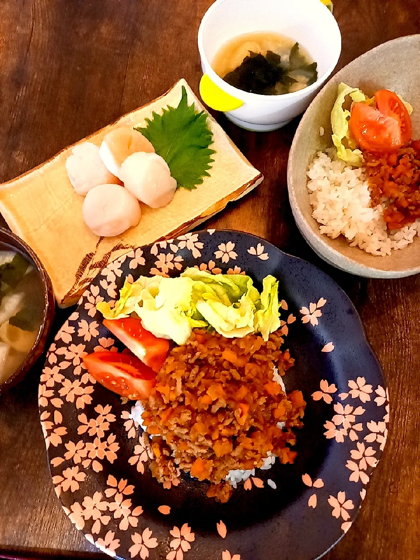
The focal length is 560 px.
The vector from the white rice at [232, 474] to the tomato wedge at [121, 373] has a length of 10 cm.
From the camera's viewpoint, the closer of the miso soup at [265, 64] and the ground meat at [221, 409] is the ground meat.
From the lens, the shiso leaf at [182, 141] is about 45 cm away.
The vector from the ground meat at [221, 409] to the lettuce leaf at [199, 305] has a length of 7 cm.
Straight-line distance, the miso soup at [265, 64] to the shiso leaf at [182, 141]: 9 cm.
The estimated depth of the spot at pixel [204, 409] from the camera is 36 cm.
The camera sees the tomato wedge at [121, 373] at a depth of 37 cm.
